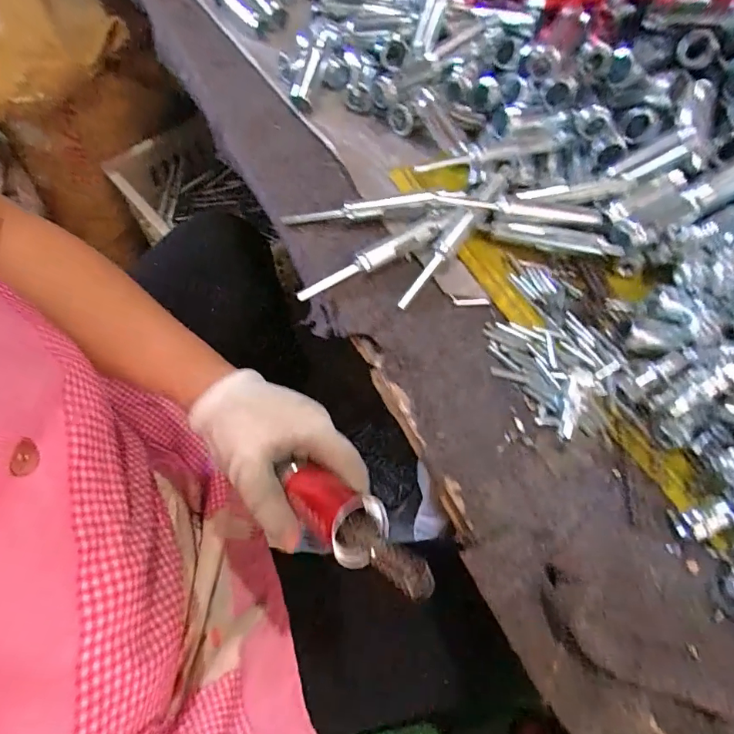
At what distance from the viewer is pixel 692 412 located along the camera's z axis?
1.084ft

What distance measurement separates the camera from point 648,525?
307mm

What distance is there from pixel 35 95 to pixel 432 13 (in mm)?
560

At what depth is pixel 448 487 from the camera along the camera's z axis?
0.309 m

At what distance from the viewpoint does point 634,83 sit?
0.404m

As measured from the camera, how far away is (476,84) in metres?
0.440

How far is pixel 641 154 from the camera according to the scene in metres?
0.395

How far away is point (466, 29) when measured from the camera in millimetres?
446

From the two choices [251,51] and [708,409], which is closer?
[708,409]

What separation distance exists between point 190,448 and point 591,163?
482mm

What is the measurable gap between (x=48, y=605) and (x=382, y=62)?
0.517 meters

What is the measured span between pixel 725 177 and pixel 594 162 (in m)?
0.098

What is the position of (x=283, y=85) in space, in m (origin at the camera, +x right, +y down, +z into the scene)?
(-0.086, -0.287, 0.463)

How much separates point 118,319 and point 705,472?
40.9 centimetres

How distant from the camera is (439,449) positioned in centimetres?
31.9

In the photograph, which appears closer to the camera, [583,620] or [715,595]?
[583,620]

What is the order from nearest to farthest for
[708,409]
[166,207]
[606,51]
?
[708,409], [606,51], [166,207]

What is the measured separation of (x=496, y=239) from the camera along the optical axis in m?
0.393

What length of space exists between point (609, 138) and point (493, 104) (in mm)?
110

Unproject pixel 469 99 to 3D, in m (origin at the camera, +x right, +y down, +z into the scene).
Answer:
(0.100, -0.264, 0.456)

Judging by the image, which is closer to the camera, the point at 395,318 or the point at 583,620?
the point at 583,620

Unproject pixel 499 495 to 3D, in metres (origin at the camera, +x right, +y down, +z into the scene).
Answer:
(0.087, 0.085, 0.308)

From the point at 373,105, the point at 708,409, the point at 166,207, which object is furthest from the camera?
the point at 166,207
